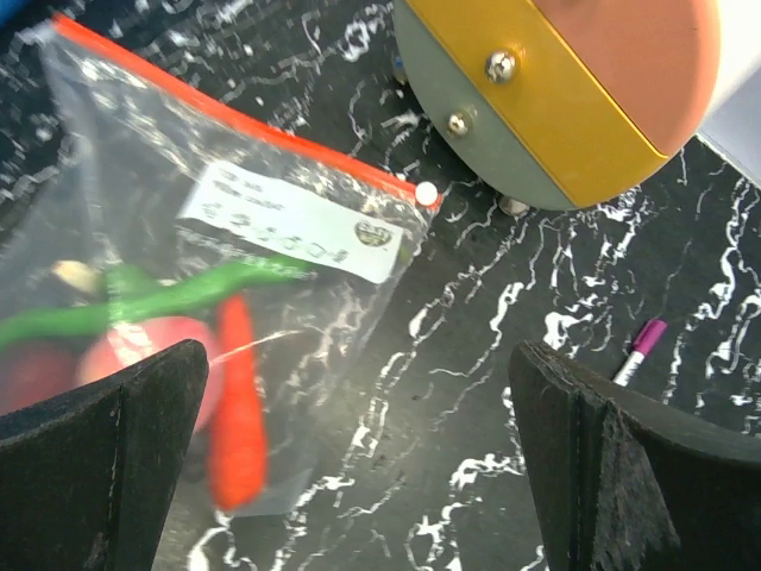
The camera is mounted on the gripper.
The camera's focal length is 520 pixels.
1. Quick check: fingertips to the pink marker at pixel (640, 347), along the approach axis, how far?
[A] 17.1 centimetres
[B] 26.8 centimetres
A
2. Which direction, left or right, aligns the end effector with the pink marker at pixel (640, 347)?
[A] right
[B] left
A
